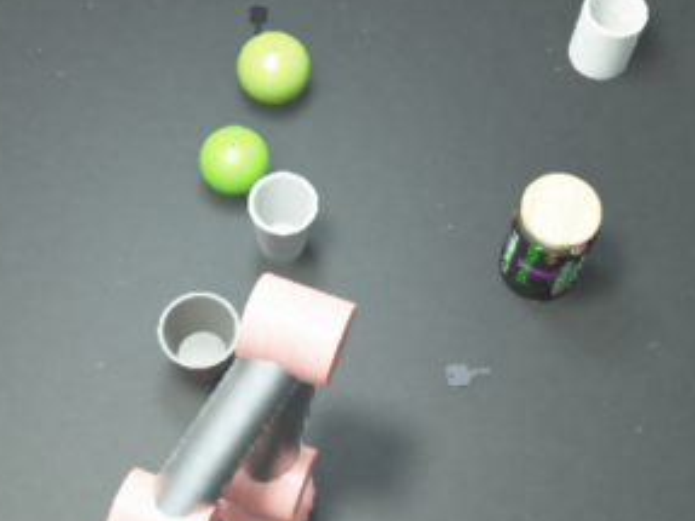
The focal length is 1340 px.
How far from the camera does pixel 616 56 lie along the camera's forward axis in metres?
1.542

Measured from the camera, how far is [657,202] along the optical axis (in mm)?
1519

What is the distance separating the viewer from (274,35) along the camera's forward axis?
1504mm

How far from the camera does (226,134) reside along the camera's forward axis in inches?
57.15

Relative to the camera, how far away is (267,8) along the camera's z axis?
5.254 feet

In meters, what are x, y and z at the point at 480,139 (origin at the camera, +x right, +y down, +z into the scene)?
(0.154, -0.140, 1.542)

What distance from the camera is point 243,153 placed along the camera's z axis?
1.441m

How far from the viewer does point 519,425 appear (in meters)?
1.402

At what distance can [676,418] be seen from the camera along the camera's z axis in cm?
141.4

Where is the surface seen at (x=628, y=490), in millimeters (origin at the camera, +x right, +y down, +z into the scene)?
(289, 236, 1379)

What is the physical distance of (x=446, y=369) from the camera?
1420 millimetres
